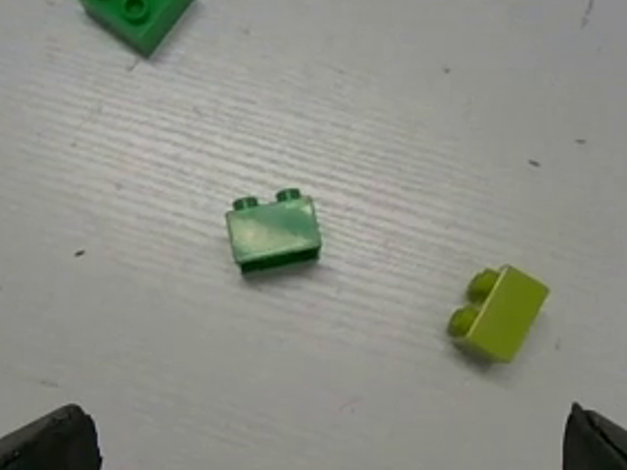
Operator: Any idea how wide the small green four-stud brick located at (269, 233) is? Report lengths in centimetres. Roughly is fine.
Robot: 2cm.
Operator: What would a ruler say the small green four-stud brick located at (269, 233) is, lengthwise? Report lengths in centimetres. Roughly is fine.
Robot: 3cm.
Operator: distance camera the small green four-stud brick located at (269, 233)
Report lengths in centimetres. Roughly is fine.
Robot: 31cm.
